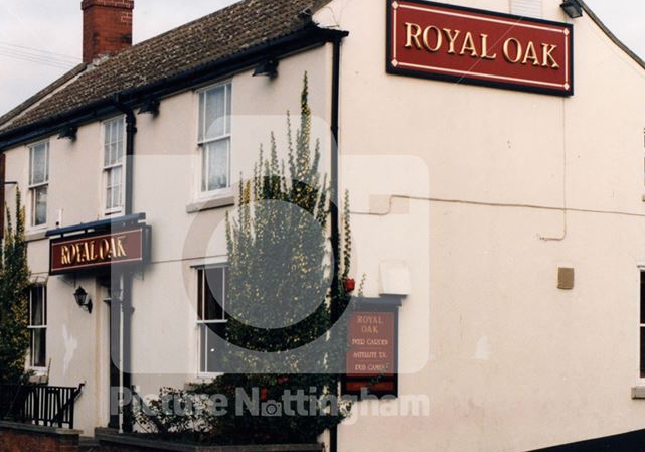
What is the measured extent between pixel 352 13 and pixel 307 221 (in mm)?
2828

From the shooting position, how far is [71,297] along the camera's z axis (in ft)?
65.0

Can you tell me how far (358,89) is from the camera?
1477cm

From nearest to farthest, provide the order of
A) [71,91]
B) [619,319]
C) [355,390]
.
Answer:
[355,390] < [619,319] < [71,91]

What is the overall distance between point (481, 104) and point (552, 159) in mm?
1485

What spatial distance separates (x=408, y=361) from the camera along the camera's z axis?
1482 centimetres

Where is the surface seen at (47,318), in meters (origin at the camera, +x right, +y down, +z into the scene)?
(-5.18, 1.74, 20.66)

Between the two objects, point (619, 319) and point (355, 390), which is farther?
point (619, 319)

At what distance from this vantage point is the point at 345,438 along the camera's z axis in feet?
46.6

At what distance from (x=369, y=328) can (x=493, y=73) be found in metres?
4.24

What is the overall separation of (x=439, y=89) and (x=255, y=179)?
9.37 feet

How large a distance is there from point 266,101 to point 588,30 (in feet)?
17.1

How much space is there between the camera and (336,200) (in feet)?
47.3

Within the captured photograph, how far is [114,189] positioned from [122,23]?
780 cm

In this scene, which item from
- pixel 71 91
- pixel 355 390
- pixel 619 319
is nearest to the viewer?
pixel 355 390

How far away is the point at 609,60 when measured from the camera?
17.4 meters

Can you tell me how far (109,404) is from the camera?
19.0m

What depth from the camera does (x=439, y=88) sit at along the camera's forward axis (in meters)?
15.6

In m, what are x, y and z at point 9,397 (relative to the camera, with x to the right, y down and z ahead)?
(-5.49, 3.00, 19.14)

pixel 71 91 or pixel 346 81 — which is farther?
pixel 71 91

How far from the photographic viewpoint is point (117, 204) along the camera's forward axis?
18.9 m

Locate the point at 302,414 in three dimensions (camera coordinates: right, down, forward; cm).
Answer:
(-25, 239, 1399)

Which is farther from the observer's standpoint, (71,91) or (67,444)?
(71,91)
